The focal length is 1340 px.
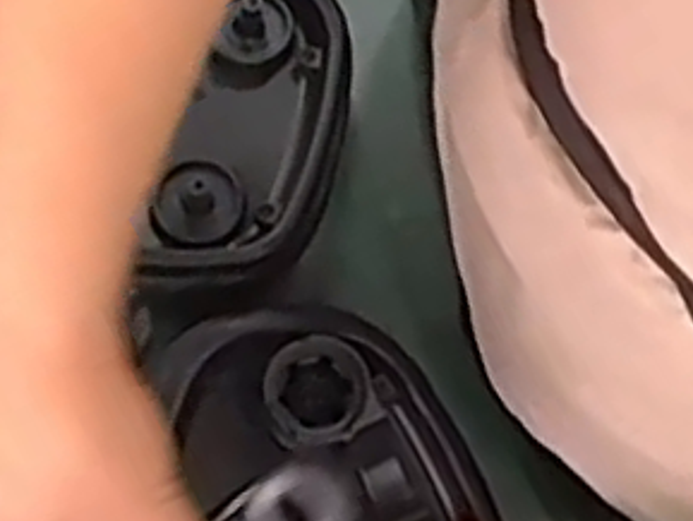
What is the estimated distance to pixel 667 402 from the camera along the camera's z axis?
1.418ft

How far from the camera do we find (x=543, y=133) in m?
0.415

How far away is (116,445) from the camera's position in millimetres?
411

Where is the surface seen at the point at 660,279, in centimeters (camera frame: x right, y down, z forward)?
(8.7, 0.5, 40.2)

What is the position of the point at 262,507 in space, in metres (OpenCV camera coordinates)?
(-0.028, 0.080, 0.437)

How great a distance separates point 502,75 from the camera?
0.430 m

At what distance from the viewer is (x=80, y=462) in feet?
1.327

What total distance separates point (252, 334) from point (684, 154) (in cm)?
25.1

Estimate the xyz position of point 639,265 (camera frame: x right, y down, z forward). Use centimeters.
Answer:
(8.2, 0.1, 40.4)

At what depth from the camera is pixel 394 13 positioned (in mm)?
696

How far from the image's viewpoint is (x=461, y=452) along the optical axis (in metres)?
0.582

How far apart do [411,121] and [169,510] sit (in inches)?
11.95

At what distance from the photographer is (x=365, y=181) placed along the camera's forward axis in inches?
26.47

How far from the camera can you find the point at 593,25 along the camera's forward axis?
1.198ft
